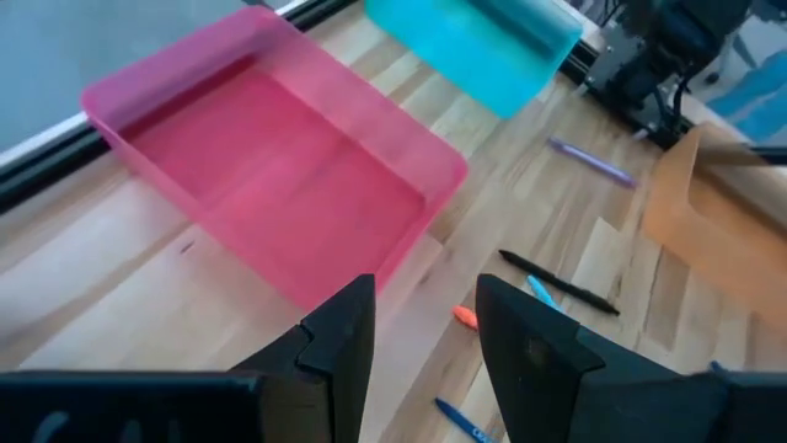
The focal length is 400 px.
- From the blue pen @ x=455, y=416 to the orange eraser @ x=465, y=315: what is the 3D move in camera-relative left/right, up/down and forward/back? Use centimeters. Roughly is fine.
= right 1, then up 7, then forward 4
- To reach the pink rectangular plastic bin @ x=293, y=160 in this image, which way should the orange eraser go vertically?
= up
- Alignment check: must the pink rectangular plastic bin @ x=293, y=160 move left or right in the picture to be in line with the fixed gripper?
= right
